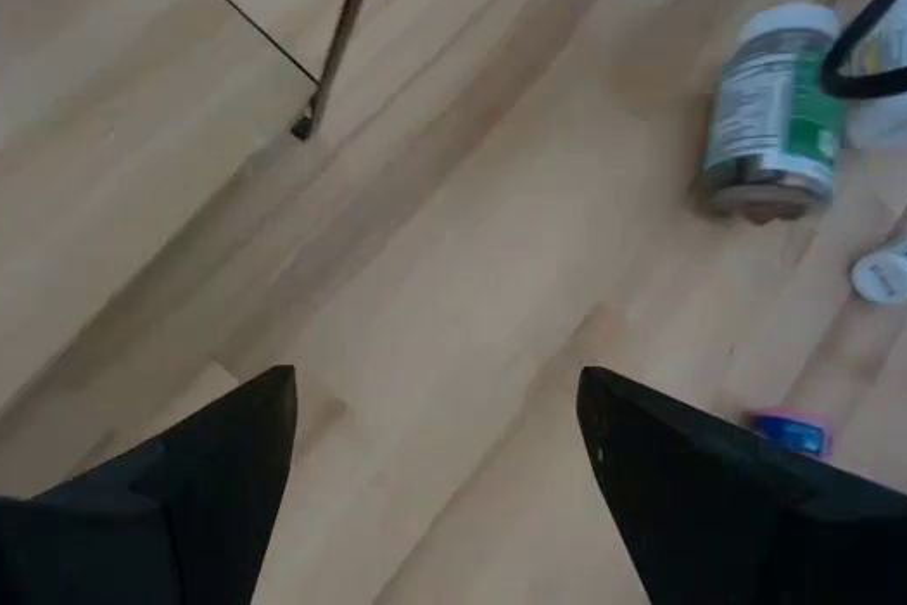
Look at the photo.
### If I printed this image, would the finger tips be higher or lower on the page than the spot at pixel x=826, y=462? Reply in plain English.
The finger tips are higher in the image.

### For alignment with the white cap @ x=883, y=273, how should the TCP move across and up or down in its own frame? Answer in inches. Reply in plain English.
The sideways and vertical offset from the gripper's axis to the white cap @ x=883, y=273 is 11.7 inches right and 1.9 inches down.

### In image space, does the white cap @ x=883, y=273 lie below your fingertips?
No.

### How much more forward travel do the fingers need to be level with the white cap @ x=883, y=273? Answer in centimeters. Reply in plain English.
To be level with the white cap @ x=883, y=273, the gripper must still advance 23.9 centimeters.

